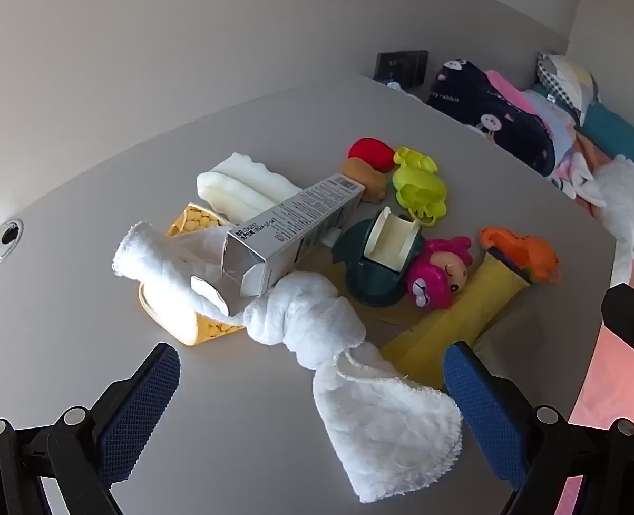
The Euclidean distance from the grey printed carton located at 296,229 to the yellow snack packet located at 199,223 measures 3.2 inches.
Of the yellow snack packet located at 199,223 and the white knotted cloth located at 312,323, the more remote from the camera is the yellow snack packet.
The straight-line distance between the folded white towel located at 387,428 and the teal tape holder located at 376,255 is 4.4 inches.
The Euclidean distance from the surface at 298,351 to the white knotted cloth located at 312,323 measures 0.7 inches.
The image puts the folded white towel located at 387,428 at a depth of 5.7 inches.
